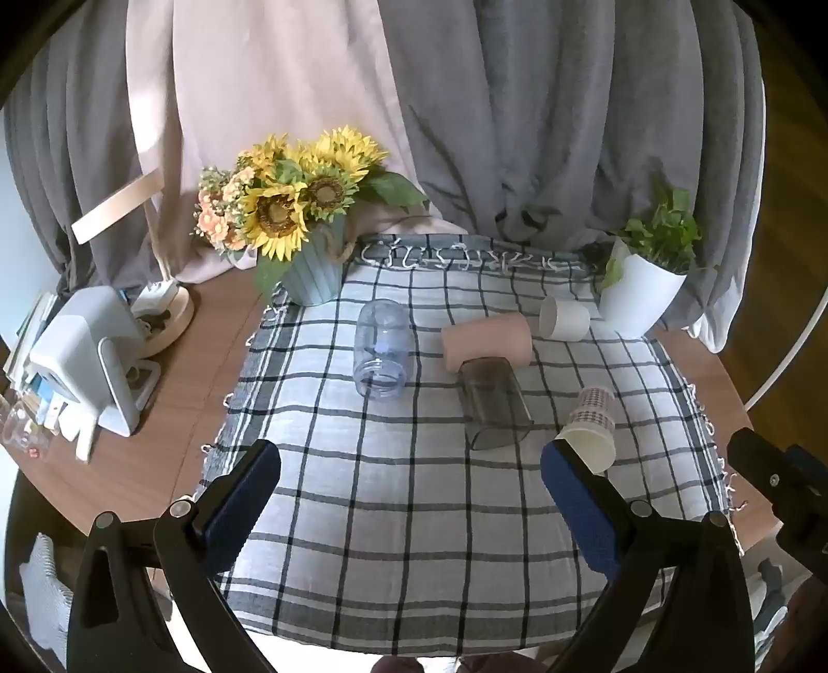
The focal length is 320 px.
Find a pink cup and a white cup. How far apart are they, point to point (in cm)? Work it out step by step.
Pink cup: pixel (487, 342), depth ≈ 38.0 cm
White cup: pixel (564, 319), depth ≈ 42.3 cm
Difference across the image ≈ 13.6 cm
Depth difference = 42.3 − 38.0 = 4.3 cm
Straight-line distance = √(difference across the image² + depth difference²) = √(13.6² + 4.3²) = 14.3 cm
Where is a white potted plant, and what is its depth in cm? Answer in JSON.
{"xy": [642, 295], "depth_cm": 40.6}
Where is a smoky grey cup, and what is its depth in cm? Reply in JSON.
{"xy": [492, 404], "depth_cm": 32.4}
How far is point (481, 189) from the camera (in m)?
0.490
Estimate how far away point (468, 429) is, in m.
0.358
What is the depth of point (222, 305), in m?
0.535
